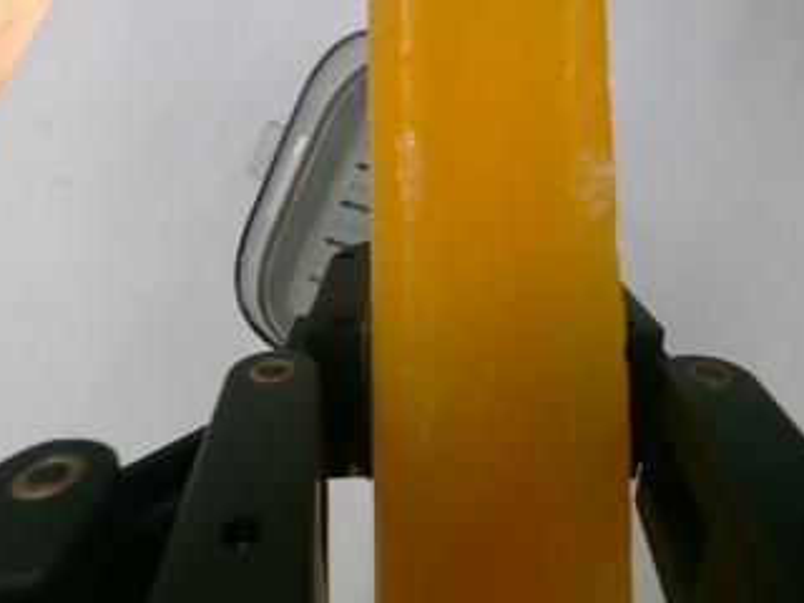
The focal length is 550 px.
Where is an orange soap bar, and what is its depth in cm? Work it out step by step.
Location: (501, 373)
Endpoints: (372, 302), (618, 299)
Apparent size = √((618 − 372)² + (302 − 299)²) = 246 px
True size ≈ 3.4 cm
Depth = focal length × true size / apparent size = 550 × 3.4 / 246 = 7.6 cm
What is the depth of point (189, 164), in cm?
25.2
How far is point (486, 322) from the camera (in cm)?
7.3
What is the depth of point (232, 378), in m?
0.075
